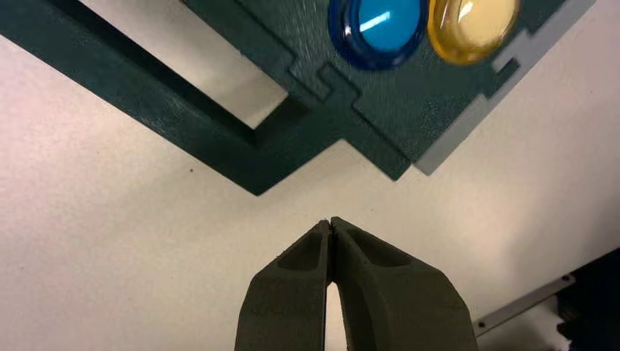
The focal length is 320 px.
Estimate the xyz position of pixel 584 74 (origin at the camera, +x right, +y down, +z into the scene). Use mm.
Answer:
(204, -76, 232)

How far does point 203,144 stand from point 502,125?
0.222m

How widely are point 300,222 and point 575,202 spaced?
0.843ft

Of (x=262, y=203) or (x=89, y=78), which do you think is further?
(x=262, y=203)

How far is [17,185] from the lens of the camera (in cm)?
17.8

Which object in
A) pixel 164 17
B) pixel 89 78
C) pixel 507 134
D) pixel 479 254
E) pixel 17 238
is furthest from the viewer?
pixel 479 254

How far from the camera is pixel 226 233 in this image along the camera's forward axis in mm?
221

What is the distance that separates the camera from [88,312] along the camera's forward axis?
0.731ft

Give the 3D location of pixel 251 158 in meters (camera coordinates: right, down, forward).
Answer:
(-0.021, -0.007, 0.115)

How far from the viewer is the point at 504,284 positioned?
316 millimetres

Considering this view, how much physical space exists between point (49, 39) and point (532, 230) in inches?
14.07

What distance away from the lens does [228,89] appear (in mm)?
182

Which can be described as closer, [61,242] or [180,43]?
[180,43]

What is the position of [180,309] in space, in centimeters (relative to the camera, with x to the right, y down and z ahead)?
(-9.7, 10.2, 24.0)

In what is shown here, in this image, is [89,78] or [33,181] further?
[33,181]

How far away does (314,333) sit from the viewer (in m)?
0.068

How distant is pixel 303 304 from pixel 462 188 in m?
0.219

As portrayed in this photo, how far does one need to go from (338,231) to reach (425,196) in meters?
0.150

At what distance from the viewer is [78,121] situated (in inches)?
6.73

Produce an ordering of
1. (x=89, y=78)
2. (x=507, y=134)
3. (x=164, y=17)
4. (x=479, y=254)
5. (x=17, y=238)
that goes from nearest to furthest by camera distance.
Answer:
1. (x=89, y=78)
2. (x=164, y=17)
3. (x=17, y=238)
4. (x=507, y=134)
5. (x=479, y=254)

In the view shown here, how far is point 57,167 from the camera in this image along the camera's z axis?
178 millimetres

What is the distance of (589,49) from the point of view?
22.4cm

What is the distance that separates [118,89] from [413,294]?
9.9 centimetres
